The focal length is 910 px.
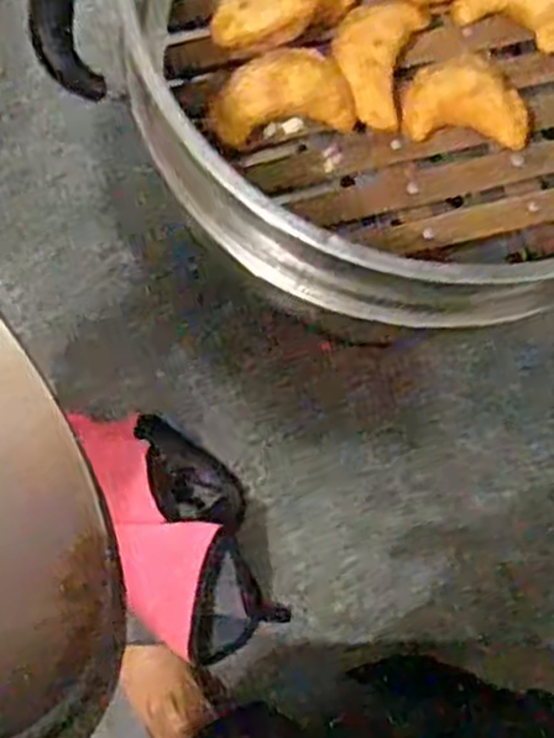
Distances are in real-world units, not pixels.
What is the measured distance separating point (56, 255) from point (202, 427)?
0.174m

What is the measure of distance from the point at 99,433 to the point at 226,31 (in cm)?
28.6

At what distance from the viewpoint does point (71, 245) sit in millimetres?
711

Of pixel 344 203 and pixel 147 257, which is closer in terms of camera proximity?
pixel 344 203

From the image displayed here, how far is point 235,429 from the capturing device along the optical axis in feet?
2.243

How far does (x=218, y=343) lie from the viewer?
2.277 ft

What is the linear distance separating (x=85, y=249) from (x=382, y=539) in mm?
319

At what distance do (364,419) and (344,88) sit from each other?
0.275m

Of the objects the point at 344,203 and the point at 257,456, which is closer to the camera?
the point at 344,203

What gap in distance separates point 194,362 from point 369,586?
216mm

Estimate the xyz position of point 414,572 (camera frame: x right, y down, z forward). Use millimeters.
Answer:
(106, 158, 693)

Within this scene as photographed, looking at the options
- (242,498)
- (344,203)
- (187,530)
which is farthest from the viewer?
(242,498)

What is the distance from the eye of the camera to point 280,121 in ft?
1.726

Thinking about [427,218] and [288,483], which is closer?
[427,218]

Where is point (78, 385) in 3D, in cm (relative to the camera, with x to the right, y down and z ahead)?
(-15.0, 1.4, 69.1)

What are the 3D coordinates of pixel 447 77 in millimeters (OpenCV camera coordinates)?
(91, -155, 506)

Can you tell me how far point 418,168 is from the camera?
0.531 metres

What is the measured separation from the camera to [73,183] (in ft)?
2.354

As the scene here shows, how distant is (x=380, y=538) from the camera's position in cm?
69.4

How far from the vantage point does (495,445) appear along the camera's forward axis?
2.339 feet

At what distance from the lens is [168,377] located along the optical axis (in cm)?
69.5

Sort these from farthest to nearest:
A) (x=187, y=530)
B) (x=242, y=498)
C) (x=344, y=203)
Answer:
1. (x=242, y=498)
2. (x=187, y=530)
3. (x=344, y=203)

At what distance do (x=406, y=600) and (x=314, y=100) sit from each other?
378 millimetres
